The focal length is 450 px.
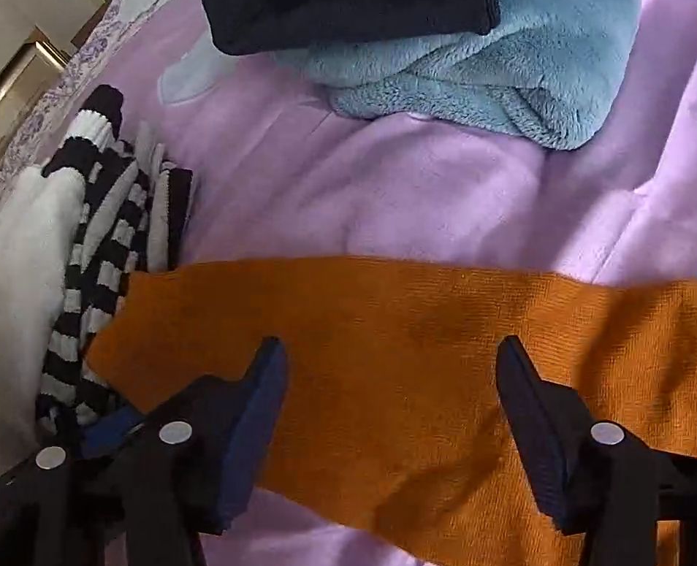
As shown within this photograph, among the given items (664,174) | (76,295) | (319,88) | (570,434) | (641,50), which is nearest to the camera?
(570,434)

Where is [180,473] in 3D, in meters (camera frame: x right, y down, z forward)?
(-0.031, 0.035, 0.072)

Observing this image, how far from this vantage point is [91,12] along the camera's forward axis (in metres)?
1.091

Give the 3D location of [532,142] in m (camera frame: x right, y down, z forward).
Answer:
(0.084, -0.064, 0.186)

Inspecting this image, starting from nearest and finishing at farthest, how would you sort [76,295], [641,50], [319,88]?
[641,50] < [76,295] < [319,88]

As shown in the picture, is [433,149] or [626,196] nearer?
[626,196]

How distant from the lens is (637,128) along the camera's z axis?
0.157m

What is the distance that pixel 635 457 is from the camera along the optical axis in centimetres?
6.4

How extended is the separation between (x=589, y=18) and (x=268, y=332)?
0.615 ft

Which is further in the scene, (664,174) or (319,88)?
(319,88)

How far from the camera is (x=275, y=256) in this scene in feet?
0.703

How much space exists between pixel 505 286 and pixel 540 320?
1.7cm

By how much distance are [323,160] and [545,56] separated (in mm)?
124

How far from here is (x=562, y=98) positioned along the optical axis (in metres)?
0.154

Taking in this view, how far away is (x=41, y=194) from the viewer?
0.740 ft

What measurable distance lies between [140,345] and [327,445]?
0.347 feet

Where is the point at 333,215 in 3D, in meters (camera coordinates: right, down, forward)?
(-0.007, -0.031, 0.207)

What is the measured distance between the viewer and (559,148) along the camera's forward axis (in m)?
0.176

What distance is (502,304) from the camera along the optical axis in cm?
14.4

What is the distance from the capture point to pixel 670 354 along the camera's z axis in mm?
116

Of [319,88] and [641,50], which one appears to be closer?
[641,50]

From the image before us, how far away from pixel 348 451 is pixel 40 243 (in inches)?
7.95

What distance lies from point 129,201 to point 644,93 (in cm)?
28.6
